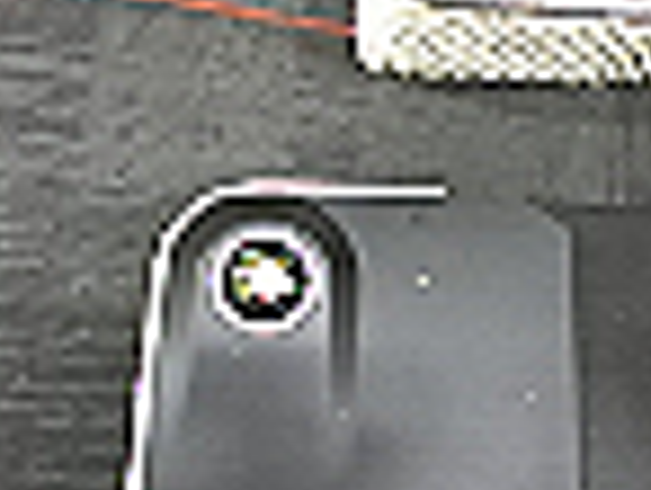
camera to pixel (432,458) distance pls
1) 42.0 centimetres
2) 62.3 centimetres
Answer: 1
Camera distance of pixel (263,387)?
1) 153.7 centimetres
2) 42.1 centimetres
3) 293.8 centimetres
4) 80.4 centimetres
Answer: 2
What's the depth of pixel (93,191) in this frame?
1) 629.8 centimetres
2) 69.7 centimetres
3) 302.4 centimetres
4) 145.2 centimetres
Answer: 2
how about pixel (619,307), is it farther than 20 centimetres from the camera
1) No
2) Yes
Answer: 2
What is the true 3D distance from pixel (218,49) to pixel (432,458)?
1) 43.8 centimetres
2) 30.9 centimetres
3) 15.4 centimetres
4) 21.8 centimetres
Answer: 1
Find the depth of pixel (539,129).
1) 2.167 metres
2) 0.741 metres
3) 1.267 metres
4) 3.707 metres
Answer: 2
